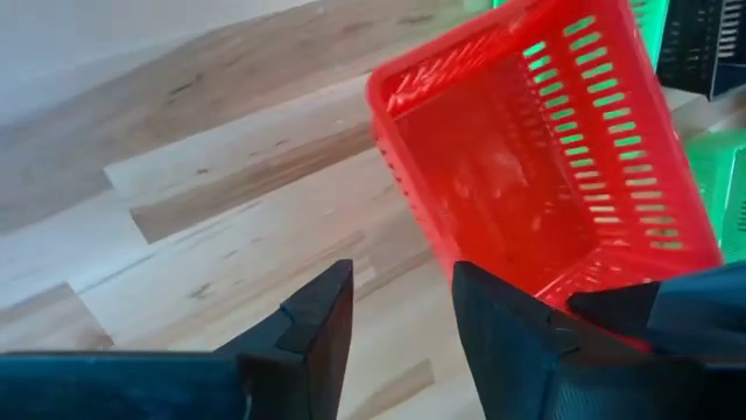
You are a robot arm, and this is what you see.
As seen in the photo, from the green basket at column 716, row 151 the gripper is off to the left.
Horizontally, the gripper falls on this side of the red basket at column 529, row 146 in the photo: left
